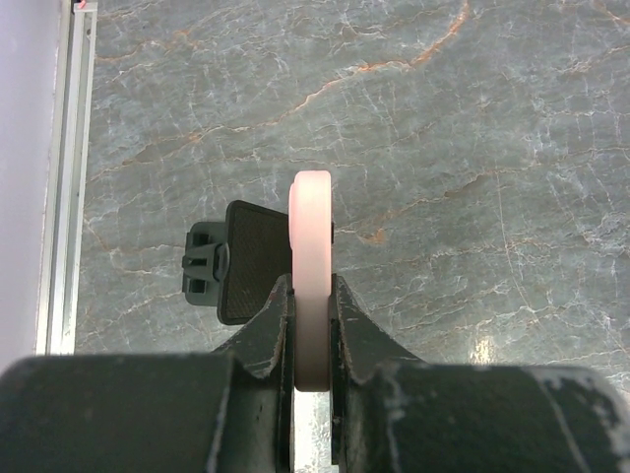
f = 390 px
<question>How far does the camera sit from the spot at (x=197, y=218)?</question>
<answer>About 13.2 in from the camera.</answer>
<question>Estimate the camera's range to the spot at (x=262, y=186).</question>
<answer>13.1 in or so.</answer>
<question>What's the distance to the spot at (x=97, y=308) from the camera position?</question>
<answer>Roughly 13.2 in.</answer>
